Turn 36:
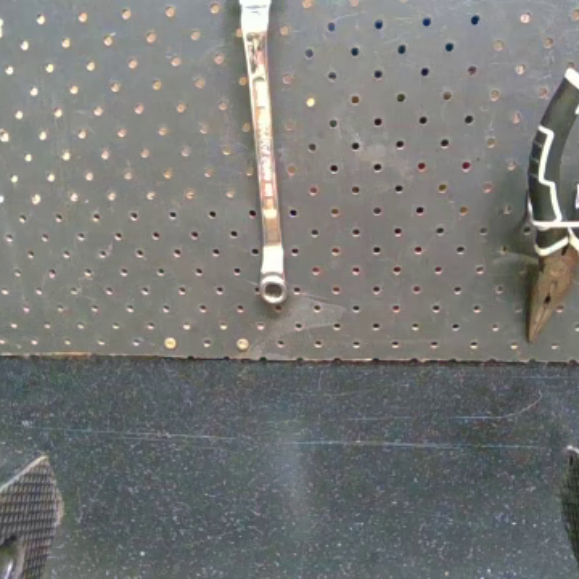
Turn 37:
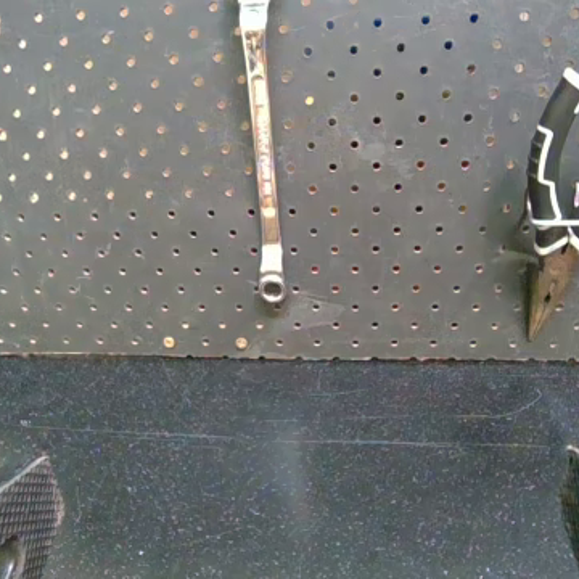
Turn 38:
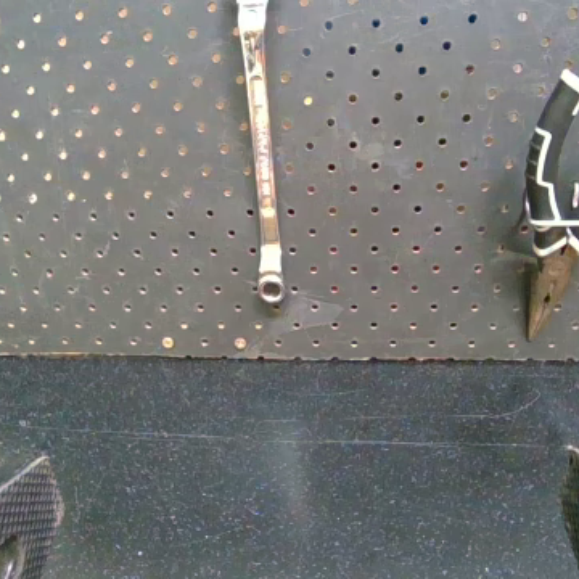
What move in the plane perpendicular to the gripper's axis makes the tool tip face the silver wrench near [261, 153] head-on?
That's 36 mm to the left and 9 mm up.
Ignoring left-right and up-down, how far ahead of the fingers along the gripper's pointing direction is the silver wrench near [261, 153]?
Estimated 241 mm.
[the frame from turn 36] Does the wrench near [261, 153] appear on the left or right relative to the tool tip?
Left, as far as I can tell.
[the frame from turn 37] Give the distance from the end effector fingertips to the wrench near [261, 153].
244 mm, roughly.
